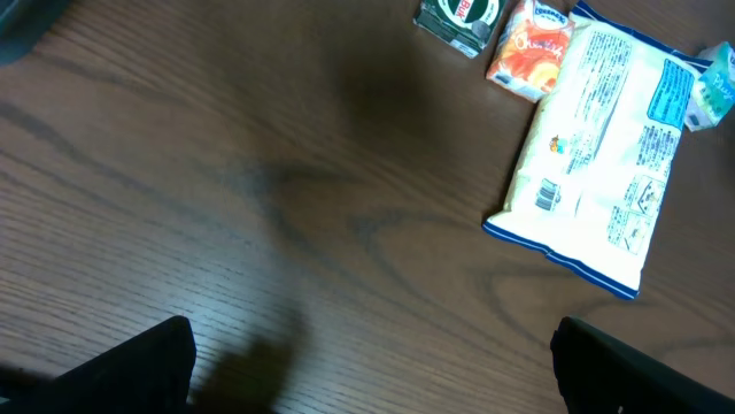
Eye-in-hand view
1. Say whether the teal packet near 461,21 is left of the gripper.
no
2. Is the gripper going to be short of the teal packet near 461,21 even after moving 10 cm in the direction it points?
yes
3. To center the gripper on the barcode near 547,194, go left or right?
right
4. Going 10 cm along the direction the fingers point: short of the barcode near 547,194 still?
yes
